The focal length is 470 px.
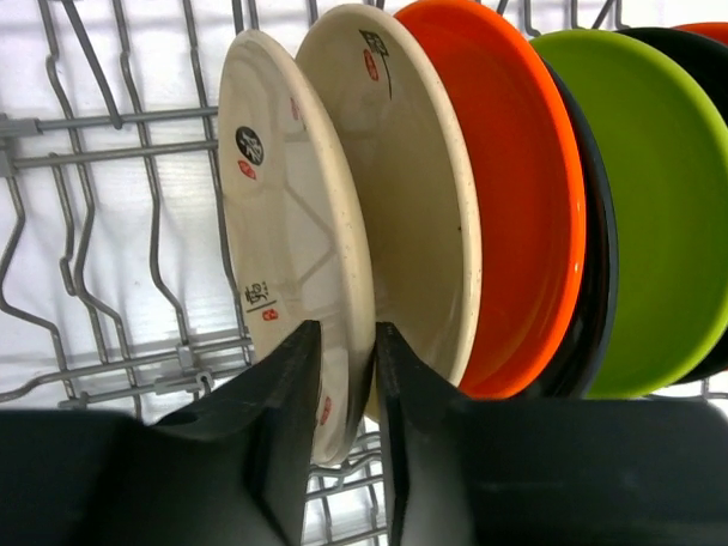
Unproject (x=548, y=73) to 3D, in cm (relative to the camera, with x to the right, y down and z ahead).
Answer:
(4.8, -5.1, 12.0)

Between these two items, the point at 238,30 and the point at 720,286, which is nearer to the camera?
the point at 720,286

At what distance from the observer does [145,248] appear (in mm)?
225

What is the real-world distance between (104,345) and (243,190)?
11.1 centimetres

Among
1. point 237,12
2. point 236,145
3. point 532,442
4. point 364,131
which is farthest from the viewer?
point 237,12

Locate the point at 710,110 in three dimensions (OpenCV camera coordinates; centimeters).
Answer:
(9.9, -4.6, 13.2)

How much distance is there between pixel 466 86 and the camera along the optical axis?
0.15 metres

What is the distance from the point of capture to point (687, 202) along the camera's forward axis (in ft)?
0.47

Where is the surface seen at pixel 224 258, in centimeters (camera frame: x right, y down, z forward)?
(-7.0, -0.7, 23.4)

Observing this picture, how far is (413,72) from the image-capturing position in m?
0.12

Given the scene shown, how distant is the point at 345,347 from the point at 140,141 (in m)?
0.15

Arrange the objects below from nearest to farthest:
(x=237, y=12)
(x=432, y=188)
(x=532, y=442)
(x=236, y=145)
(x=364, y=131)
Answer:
(x=532, y=442) < (x=432, y=188) < (x=364, y=131) < (x=236, y=145) < (x=237, y=12)

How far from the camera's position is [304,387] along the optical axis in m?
0.11

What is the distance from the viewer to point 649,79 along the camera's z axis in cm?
14.5

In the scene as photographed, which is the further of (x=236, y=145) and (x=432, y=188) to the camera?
(x=236, y=145)

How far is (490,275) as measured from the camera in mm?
154

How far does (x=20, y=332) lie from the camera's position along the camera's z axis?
220 millimetres

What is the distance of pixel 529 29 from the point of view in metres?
0.25

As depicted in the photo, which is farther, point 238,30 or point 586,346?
point 238,30

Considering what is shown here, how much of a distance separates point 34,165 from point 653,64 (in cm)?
24.3

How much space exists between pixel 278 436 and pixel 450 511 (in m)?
0.04

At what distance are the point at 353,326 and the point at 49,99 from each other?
18.1 cm

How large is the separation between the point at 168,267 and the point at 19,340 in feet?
0.25
